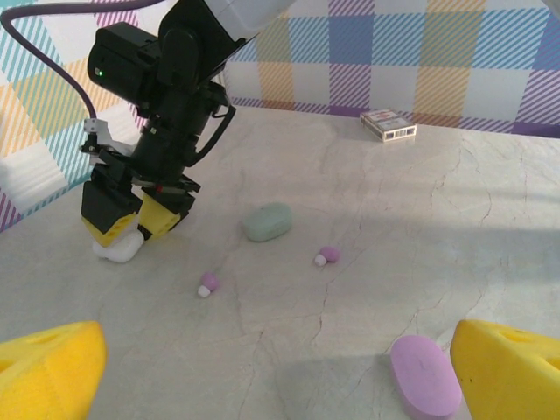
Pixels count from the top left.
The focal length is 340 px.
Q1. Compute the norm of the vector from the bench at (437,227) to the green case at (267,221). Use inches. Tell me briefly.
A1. approx 7.7 inches

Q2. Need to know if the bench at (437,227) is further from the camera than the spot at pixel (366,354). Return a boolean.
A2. True

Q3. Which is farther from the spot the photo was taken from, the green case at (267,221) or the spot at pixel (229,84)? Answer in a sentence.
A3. The spot at pixel (229,84) sits farther back.

